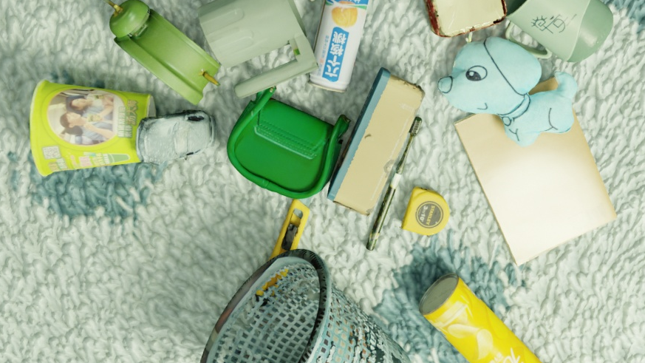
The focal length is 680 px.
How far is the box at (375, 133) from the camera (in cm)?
82.1
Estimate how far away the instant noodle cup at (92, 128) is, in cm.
79.6
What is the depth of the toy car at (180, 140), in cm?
79.4
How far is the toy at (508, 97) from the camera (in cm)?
83.3
